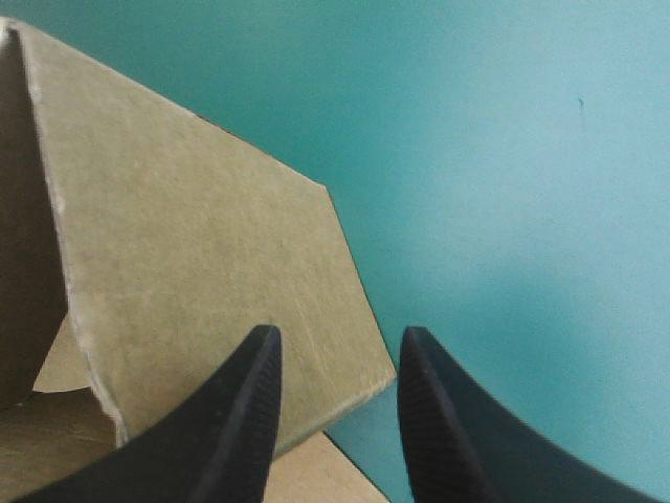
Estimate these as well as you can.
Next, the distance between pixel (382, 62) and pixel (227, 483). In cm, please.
Approximately 24 centimeters

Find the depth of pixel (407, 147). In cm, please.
Approximately 26 centimeters

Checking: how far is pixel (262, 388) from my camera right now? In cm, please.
Approximately 10 centimeters

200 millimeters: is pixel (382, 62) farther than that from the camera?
Yes

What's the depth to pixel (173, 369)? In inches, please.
Approximately 4 inches

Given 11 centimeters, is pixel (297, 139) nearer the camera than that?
No

